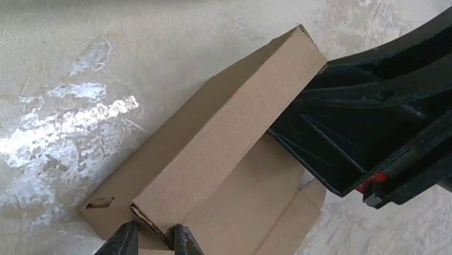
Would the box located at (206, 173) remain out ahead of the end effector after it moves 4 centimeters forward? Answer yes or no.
no
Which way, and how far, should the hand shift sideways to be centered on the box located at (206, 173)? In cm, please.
Maybe 2.1 centimeters to the right.
